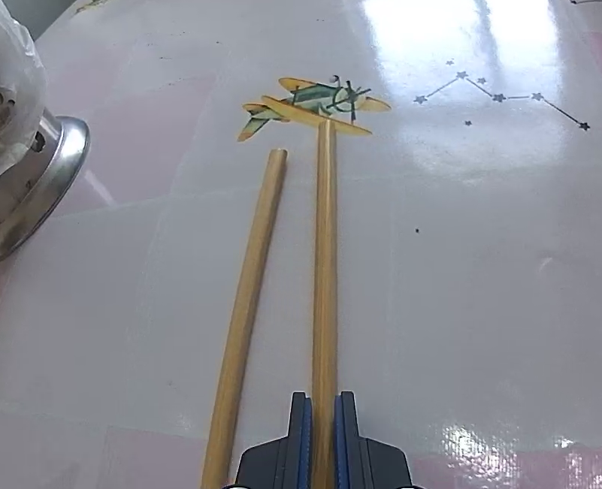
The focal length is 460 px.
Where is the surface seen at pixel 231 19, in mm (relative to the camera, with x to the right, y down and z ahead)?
(-49, -157, 294)

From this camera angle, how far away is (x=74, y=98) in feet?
0.997

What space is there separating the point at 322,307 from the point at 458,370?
0.152ft

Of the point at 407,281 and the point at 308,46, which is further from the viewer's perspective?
the point at 308,46

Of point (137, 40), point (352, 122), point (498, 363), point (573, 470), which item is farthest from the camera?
point (137, 40)

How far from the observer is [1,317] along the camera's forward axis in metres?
0.196

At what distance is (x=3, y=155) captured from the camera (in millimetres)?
195

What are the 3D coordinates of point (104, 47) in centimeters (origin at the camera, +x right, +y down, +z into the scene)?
(-16.9, -17.2, 34.7)

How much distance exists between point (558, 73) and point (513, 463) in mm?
170

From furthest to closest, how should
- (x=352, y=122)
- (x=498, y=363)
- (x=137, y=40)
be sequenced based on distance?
1. (x=137, y=40)
2. (x=352, y=122)
3. (x=498, y=363)

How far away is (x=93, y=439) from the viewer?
0.468ft

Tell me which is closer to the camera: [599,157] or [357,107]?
[599,157]

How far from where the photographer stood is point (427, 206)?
15.7 centimetres

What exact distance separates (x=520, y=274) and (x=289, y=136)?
0.114m

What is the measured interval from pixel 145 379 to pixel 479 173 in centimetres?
14.0

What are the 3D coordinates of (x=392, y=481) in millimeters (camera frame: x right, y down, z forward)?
(18, 46, 80)

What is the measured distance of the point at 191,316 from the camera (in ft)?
0.523

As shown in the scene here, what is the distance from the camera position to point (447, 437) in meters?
0.112

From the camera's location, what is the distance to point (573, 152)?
15.2cm

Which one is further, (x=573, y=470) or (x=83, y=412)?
(x=83, y=412)

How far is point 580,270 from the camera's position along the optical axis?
0.126 m

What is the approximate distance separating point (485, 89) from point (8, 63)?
0.747 feet

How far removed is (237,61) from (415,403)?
0.698ft
